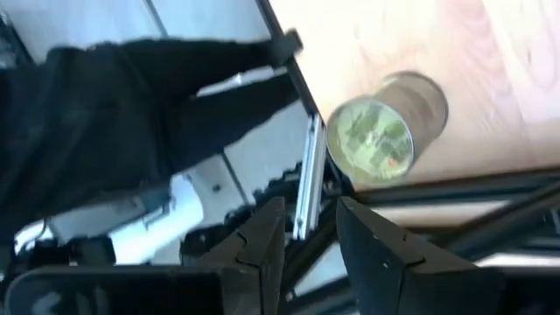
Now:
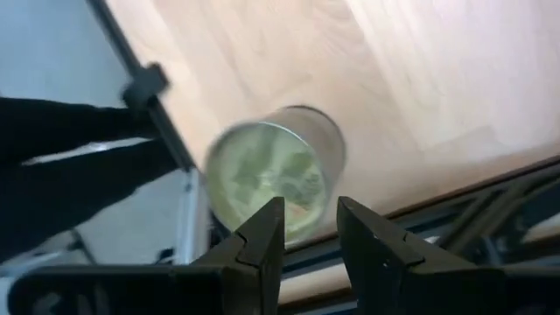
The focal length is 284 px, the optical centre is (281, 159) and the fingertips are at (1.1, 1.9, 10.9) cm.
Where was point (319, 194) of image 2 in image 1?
[409, 154]
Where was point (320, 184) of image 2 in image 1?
[410, 147]
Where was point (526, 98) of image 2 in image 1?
out of view
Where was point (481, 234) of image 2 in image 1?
[551, 207]
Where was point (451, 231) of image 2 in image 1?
[524, 199]
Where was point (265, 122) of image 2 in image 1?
[373, 99]
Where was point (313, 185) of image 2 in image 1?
[406, 147]
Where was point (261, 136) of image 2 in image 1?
[370, 107]
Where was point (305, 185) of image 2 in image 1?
[400, 146]
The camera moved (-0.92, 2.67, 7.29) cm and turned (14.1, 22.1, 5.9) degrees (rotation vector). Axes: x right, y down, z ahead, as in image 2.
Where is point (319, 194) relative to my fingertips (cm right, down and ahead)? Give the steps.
In image 1: (409, 154)
Lens distortion: small
Corrected for the turn = (409, 154) rotated by (-14.1, -22.1, -5.9) degrees = (295, 216)
Shift in x = 295 - 319 = -24 px
Pixels from centre = 295 - 281 = 14 px
Depth = (focal length · move right - pixels from centre · move ahead) / shift = (284 · (-0.92) - 14 · 7.29) / (-24) = (-261.28 - 102.06) / (-24) = -363.34 / (-24) = 15.1 cm
Right of the camera = (x - centre x) · depth / focal length = (319 - 281) · 15.1 / 284 = 2.0 cm
Down from the camera = (y - centre y) · depth / focal length = (194 - 159) · 15.1 / 284 = 1.9 cm
From the fingertips = (right, down, depth) - fingertips = (2.0, 1.9, 15.1) - (1.1, 1.9, 10.9) = (0.9, 0.0, 4.2) cm
Would the fingertips close on that exact spot? no
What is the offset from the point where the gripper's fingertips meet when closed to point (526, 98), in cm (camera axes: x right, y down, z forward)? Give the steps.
In image 1: out of view, so can't triangulate
Depth ≈ 18.4 cm
Right of the camera ≈ 16.1 cm
Down from the camera ≈ -4.0 cm
From the fingertips = (right, down, depth) - fingertips = (16.1, -4.0, 18.4) - (1.1, 1.9, 10.9) = (15.0, -5.9, 7.5) cm
Would the fingertips close on that exact spot? no
